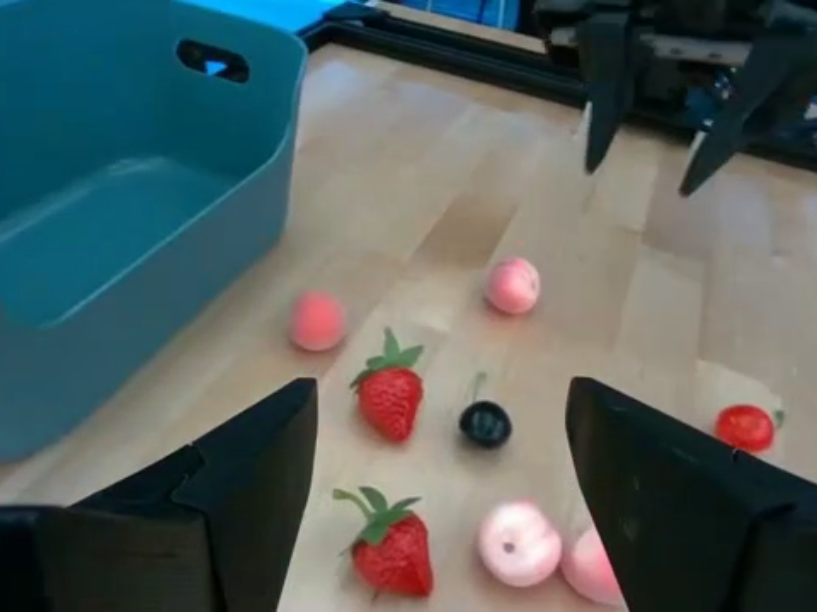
Q1. Panning a tight window horizontally from the red cherry near 746,427 toward the pink ball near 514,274: is that a pan to the right or left? Return JSON.
A1. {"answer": "left"}

Q2. Shove the pink ball toward the strawberry near 390,549: does it go left or right in this picture? Return JSON.
A2. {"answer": "left"}

Q3. If this photo were mirrored left to right, would the red cherry near 746,427 end up on the left half? Return JSON.
A3. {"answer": "yes"}

Q4. If a banner gradually covered the image from the top down, which of the red cherry near 746,427 or the pink ball would be hidden first? Return JSON.
A4. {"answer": "the pink ball"}

